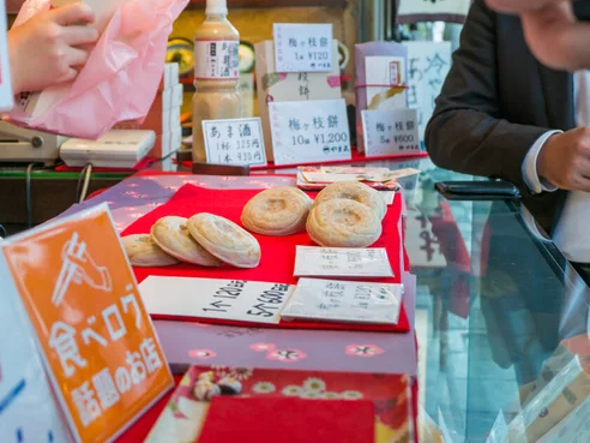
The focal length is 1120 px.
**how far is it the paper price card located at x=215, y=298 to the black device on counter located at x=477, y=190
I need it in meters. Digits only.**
0.757

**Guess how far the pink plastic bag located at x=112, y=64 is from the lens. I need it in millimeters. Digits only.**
1488

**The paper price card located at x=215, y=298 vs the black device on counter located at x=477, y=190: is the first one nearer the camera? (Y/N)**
Y

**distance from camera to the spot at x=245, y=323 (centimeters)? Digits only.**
119.2

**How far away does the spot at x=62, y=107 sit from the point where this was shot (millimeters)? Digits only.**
1491

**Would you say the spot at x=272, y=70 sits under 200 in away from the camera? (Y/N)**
Y

